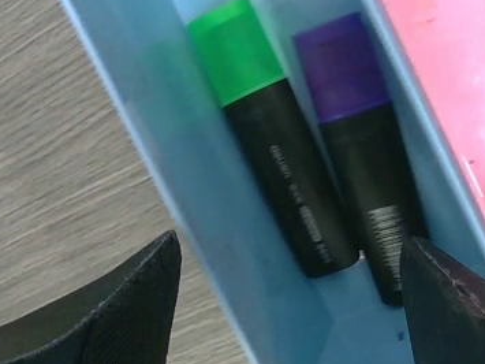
required jaw opening for the green-capped highlighter at pixel (234, 51):
2.5 cm
object length the green-capped highlighter at pixel (234, 51):
10.4 cm
